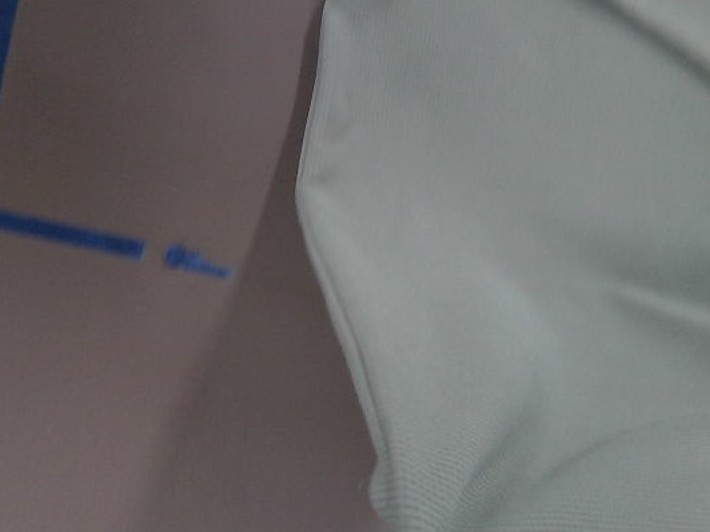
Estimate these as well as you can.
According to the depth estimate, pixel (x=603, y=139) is 34.2 cm from the camera.
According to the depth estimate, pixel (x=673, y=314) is 35.1 cm from the camera.
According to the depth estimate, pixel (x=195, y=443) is 34.7 cm from the camera.
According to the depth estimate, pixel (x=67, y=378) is 33.8 cm from the camera.
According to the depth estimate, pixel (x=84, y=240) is 33.2 cm from the camera.
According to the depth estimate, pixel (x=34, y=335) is 33.4 cm from the camera.
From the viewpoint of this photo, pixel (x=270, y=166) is 33.5 cm away.
